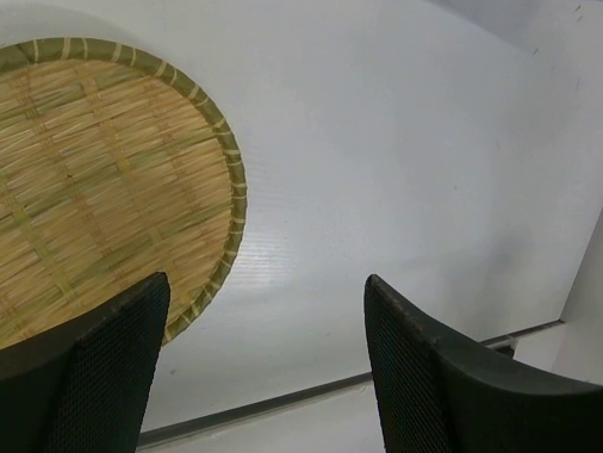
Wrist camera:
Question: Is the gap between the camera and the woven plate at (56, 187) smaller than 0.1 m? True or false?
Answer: false

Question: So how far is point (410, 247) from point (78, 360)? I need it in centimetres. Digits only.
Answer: 39.1

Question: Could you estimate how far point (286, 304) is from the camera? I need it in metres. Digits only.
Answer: 0.366

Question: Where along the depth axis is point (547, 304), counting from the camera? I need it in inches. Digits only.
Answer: 28.7

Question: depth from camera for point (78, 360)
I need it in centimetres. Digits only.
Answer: 8.3

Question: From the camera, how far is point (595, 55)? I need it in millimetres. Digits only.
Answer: 559

